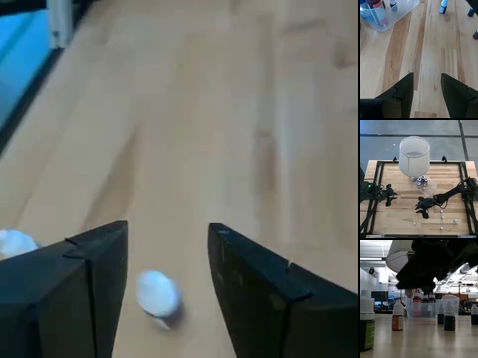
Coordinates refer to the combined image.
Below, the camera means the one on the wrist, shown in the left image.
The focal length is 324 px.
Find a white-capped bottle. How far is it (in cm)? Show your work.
Position in the image: (156, 294)
Opposite edges: (146, 312), (175, 283)
Size in the image = sqrt((175 - 146)**2 + (312 - 283)**2) = 41 px
Real size ~ 1.8 cm
Depth = focal length * real size / size in the image = 324 * 1.8 / 41 = 14.2 cm
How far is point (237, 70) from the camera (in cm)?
27.5
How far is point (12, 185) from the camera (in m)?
0.258
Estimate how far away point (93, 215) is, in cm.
22.0
